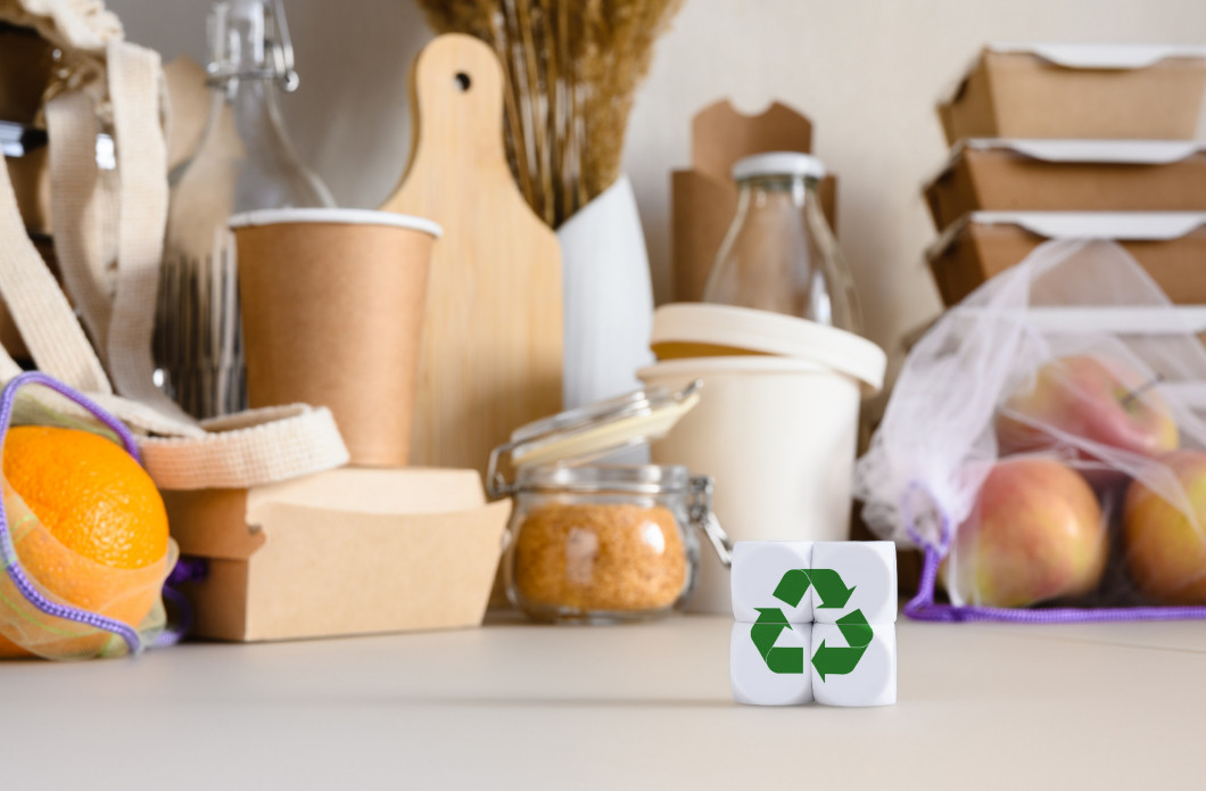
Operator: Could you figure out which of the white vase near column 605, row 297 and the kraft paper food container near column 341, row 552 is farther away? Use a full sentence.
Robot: Of the white vase near column 605, row 297 and the kraft paper food container near column 341, row 552, the one sitting further away is the white vase.
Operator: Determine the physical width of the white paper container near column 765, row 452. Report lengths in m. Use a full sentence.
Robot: For the white paper container near column 765, row 452, the width is 0.097 m.
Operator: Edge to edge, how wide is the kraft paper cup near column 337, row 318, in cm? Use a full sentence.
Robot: The width across the kraft paper cup near column 337, row 318 works out to 8.3 cm.
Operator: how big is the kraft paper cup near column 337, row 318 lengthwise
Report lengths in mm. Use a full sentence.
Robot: Tip to tip, the kraft paper cup near column 337, row 318 measures about 117 mm.
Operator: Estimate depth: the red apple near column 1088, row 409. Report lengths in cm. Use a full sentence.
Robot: In camera coordinates, the red apple near column 1088, row 409 has a depth of 88.7 cm.
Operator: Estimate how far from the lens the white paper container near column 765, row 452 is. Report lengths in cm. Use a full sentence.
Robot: The white paper container near column 765, row 452 is at a depth of 87.8 cm.
